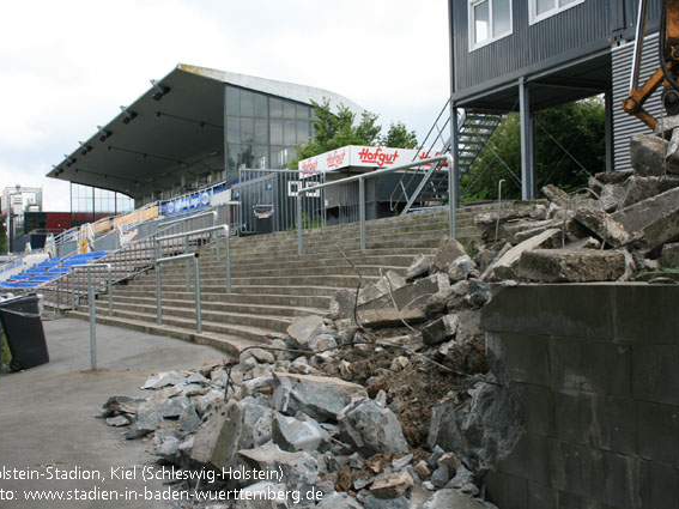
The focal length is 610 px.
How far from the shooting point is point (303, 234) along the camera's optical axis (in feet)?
45.3

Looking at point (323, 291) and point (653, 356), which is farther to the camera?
point (323, 291)

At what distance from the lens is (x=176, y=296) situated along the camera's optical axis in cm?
1378

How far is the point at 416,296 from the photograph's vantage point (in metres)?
5.95

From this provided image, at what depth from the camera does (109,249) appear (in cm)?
3051

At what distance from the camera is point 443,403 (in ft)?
14.1

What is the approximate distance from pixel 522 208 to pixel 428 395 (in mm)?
2893

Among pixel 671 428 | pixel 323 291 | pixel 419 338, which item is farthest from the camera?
pixel 323 291

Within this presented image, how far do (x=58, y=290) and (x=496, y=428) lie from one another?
56.6 feet

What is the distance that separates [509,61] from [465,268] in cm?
987

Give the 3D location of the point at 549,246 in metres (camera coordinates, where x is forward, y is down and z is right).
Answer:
(4.58, -0.06, 1.59)

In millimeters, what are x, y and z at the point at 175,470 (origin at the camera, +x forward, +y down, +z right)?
(4388, 1544, -1174)

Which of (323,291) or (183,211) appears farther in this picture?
(183,211)

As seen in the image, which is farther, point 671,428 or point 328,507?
point 328,507

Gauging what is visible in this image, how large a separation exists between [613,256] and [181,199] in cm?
2957

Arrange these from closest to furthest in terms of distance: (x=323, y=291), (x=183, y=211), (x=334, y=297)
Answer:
(x=334, y=297) < (x=323, y=291) < (x=183, y=211)

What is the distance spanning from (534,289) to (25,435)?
4236mm

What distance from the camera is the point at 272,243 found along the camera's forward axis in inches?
612

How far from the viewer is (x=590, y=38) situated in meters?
12.2

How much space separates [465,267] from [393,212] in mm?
12053

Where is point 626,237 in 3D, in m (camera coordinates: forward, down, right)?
(4.31, -0.12, 2.06)

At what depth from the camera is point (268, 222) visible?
64.5 ft

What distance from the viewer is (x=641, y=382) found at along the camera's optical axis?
3126 mm
